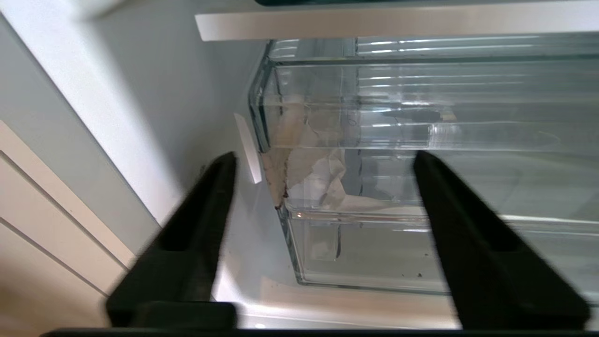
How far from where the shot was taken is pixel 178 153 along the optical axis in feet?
0.35

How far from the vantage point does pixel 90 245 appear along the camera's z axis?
187 millimetres

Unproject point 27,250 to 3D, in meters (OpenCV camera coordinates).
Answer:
(-0.177, 0.055, 0.198)

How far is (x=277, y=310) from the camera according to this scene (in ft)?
0.63

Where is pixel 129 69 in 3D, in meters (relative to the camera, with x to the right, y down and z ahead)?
(-0.046, -0.027, 0.083)

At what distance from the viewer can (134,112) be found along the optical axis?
0.288ft

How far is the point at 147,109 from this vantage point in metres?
0.09

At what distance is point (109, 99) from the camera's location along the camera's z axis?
83 millimetres

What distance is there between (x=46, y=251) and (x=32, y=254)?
1.5 centimetres

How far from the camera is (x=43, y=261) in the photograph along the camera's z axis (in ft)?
0.69

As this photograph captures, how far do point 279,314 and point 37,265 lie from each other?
0.589 ft

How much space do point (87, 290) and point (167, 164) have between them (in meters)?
0.22

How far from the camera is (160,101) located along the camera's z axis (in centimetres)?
9.6

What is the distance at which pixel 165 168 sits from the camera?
10.4 cm

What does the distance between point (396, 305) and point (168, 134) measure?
16.9 cm

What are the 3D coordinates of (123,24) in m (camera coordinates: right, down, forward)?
(-0.045, -0.037, 0.079)
